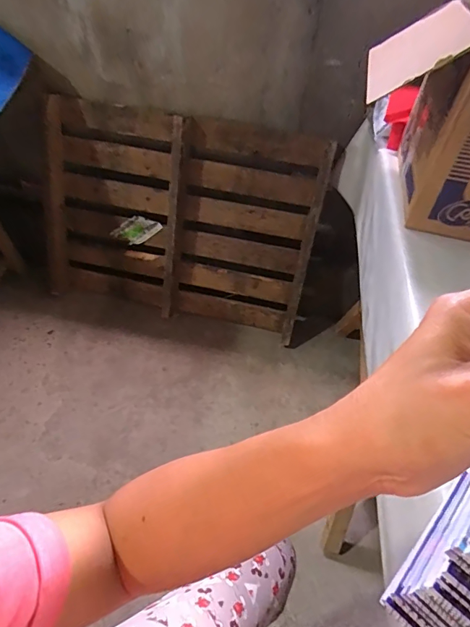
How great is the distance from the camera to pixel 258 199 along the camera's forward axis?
1.370 metres

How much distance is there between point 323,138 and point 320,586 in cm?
123.7

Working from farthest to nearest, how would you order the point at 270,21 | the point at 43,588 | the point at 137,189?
the point at 137,189 → the point at 270,21 → the point at 43,588

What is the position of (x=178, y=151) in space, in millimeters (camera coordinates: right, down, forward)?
(-183, -527, 1304)

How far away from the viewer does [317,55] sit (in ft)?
3.519

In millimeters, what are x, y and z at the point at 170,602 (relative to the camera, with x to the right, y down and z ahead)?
(-78, 346, 486)

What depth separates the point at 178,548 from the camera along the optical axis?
0.235 meters

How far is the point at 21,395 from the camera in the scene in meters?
1.299

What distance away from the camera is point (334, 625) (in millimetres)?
973

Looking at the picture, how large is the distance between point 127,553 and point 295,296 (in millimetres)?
1287

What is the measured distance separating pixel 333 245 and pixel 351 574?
96.7 centimetres

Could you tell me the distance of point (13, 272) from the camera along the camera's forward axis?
1534 millimetres

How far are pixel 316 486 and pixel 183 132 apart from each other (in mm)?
1266

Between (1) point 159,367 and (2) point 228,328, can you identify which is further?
(2) point 228,328

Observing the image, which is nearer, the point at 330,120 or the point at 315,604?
the point at 315,604

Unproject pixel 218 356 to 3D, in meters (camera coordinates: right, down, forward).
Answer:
(-0.060, 0.153, 1.460)

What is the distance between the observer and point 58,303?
160.6cm

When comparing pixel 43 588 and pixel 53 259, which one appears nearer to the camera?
pixel 43 588

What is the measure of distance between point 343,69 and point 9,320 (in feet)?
4.438

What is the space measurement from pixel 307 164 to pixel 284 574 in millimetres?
1138

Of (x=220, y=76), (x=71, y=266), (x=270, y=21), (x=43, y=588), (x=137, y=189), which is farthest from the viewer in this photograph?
(x=71, y=266)

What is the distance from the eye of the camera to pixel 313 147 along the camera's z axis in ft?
4.131

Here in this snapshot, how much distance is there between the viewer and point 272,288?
150.2 cm
